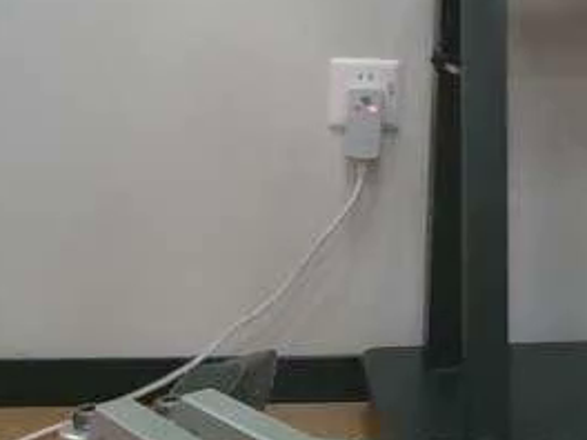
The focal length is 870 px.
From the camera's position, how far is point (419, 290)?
42.86 inches

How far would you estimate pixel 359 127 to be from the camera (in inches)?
40.21

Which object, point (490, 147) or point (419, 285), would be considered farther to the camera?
point (419, 285)

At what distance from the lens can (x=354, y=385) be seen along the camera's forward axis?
110.4 centimetres

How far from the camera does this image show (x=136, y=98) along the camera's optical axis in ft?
3.46

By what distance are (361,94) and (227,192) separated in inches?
7.85

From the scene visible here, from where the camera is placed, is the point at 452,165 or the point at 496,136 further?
the point at 452,165

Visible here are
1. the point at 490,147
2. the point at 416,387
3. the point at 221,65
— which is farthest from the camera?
the point at 221,65

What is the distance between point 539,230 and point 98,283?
541 millimetres

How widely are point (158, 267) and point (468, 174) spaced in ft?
1.50

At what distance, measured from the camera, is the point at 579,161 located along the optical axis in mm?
1055

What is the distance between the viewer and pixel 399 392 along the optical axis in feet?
3.00

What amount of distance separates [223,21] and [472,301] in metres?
0.47

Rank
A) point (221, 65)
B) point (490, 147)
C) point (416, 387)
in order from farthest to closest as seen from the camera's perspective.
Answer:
point (221, 65)
point (416, 387)
point (490, 147)

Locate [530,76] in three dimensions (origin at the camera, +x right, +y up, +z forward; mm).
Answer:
(291, 177, 1037)

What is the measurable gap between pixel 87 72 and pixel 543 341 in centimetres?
64.8

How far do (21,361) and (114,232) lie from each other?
0.621ft

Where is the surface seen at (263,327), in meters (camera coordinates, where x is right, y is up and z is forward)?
(-0.033, -0.132, 1.102)

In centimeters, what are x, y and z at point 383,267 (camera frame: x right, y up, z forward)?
(11.3, -5.9, 108.6)

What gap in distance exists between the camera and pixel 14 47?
1.05 metres

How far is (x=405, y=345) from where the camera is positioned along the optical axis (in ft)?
3.62

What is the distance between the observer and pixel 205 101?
105.3cm
